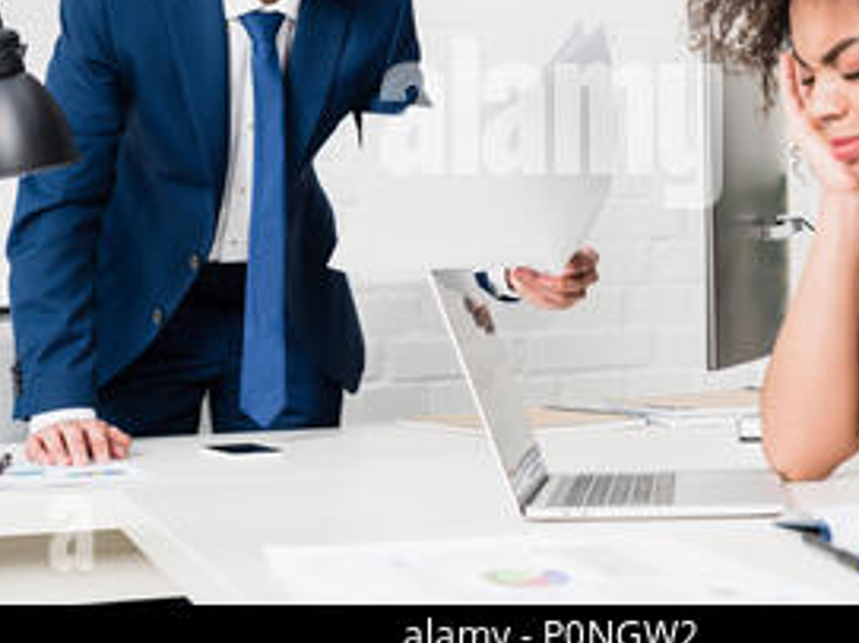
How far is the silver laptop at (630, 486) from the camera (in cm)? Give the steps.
Edges: (429, 278), (785, 509)
True size: about 36.4 cm
Size in pixels = sqrt((785 - 429)^2 + (509 - 278)^2) = 424 px
Focal length: about 1630 px
Depth = focal length * true size / size in pixels = 1630 * 36.4 / 424 = 139.9 cm
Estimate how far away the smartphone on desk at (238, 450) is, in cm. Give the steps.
Edges: (206, 449), (280, 449)
True size: about 8.4 cm
Size in pixels = 280 - 206 = 74 px
Depth = focal length * true size / size in pixels = 1630 * 8.4 / 74 = 185.0 cm
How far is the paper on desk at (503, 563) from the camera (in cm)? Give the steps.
Edges: (269, 567), (762, 570)
True size: about 31.6 cm
Size in pixels = sqrt((762 - 269)^2 + (570 - 567)^2) = 493 px
Depth = focal length * true size / size in pixels = 1630 * 31.6 / 493 = 104.5 cm
